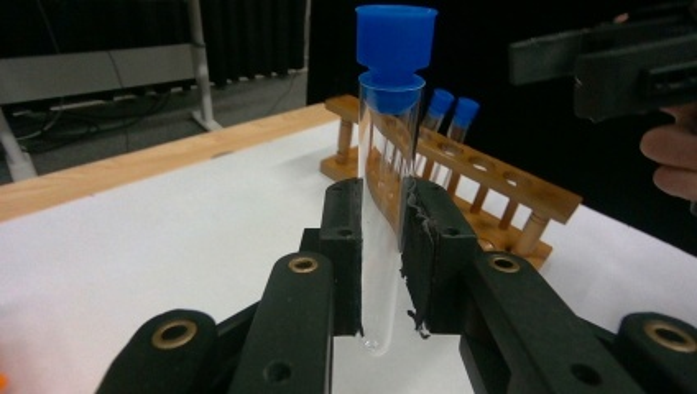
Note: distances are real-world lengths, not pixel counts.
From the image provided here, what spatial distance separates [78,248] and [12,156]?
57.19 inches

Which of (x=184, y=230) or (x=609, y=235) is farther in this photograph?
(x=609, y=235)

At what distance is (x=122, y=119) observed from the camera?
1.756m

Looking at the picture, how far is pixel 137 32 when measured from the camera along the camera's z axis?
1.710 metres

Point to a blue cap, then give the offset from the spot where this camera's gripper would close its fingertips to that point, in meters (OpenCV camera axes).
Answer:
(395, 41), offset (-0.002, -0.033, -0.054)

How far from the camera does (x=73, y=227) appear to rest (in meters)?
0.298

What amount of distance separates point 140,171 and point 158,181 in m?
0.066

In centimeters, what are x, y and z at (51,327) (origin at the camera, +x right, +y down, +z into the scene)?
(-18.9, 8.3, 22.6)

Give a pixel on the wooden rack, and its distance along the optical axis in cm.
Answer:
(493, 176), 27.4 cm

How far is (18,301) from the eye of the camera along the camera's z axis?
0.238 m

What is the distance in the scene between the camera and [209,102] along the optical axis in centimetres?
170.9

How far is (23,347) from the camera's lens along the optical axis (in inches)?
8.43

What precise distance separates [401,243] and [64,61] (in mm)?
1702

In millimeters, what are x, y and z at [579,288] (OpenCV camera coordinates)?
(199, 78, 305)

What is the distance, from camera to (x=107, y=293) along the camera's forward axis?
25.1 centimetres

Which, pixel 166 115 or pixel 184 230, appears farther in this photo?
pixel 166 115

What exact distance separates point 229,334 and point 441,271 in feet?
0.144

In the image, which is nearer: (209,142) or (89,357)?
(89,357)

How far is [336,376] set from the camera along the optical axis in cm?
22.1
